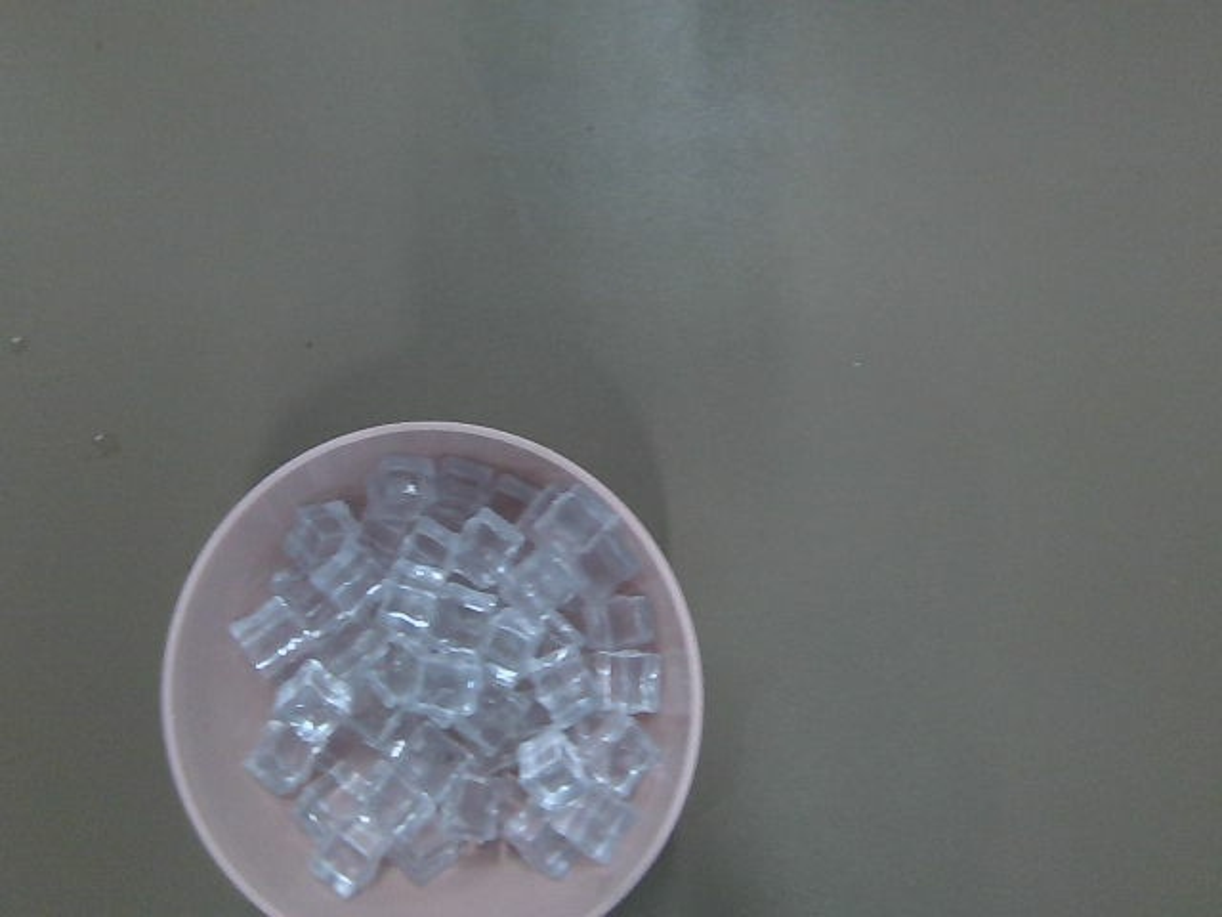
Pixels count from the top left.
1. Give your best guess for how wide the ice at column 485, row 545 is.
2.3 cm
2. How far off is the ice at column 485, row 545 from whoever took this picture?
36.2 cm
